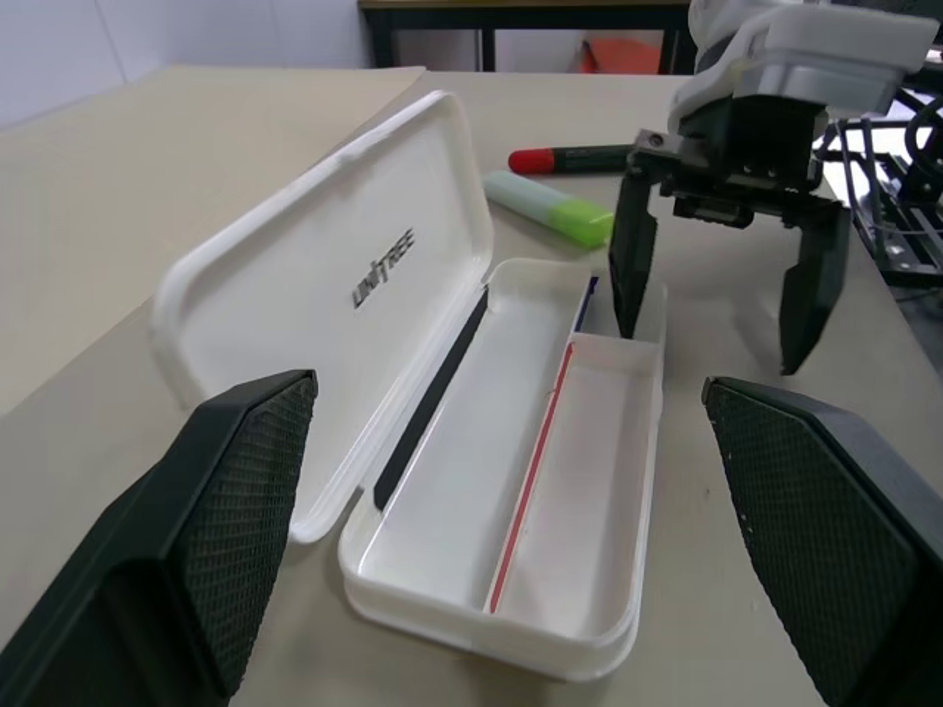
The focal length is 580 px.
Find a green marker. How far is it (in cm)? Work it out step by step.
Position in the image: (578, 220)
Endpoints: (539, 221), (555, 190)
Span in pixels = √((555 - 539)² + (221 - 190)²) = 35 px
True span ≈ 2.2 cm
Depth = focal length × true span / span in pixels = 580 × 2.2 / 35 = 36.5 cm
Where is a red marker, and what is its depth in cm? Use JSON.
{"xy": [525, 165], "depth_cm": 42.8}
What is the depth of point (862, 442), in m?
0.070
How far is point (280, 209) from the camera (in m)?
0.161
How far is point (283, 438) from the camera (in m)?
0.085
